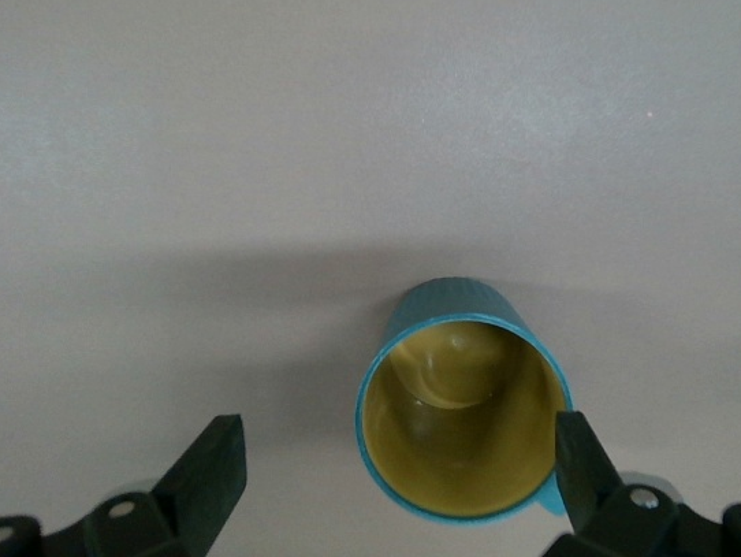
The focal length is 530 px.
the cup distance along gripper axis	12.0 cm.
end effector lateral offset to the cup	Right by 2.8 cm.
